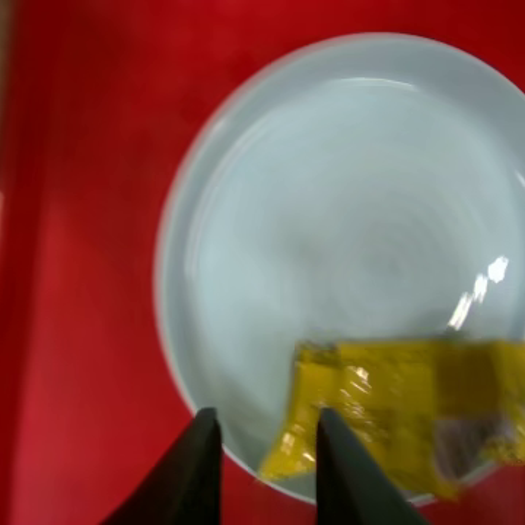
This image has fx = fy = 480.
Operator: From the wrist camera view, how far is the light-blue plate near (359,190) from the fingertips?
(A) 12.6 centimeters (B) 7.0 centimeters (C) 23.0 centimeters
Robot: A
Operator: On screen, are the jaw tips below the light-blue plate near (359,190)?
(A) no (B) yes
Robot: B
